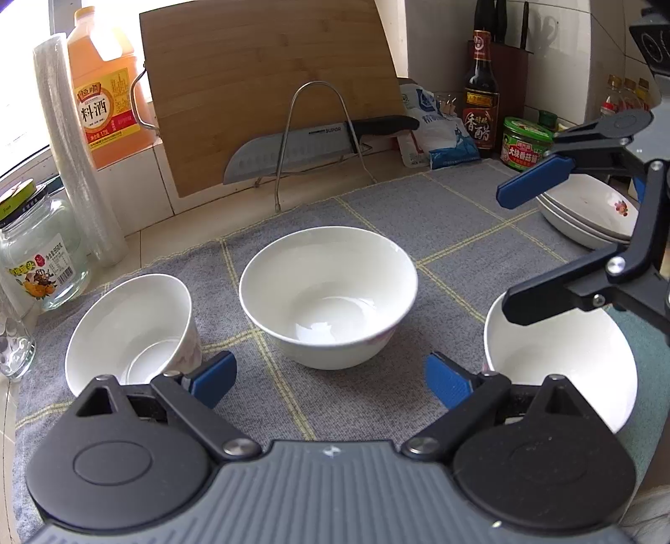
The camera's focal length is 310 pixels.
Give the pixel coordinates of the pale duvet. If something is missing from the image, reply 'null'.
null

What's the range from the camera to pixel <296, 181>?
17.2 in

Point to the grey checked cloth, then give the depth in inches. If something is missing from the image, reply 'null'.
<377, 218>, 13.6 in

Give me the range from the camera to pixel <401, 511>.
1.5 in

Locate a bamboo cutting board and estimate the distance from the camera (inches). If something is missing from the image, reply 'null'.
<268, 88>, 12.7 in

Point to a large knife, then give the depth in inches. If something is missing from the image, reply 'null'.
<302, 147>, 14.2 in

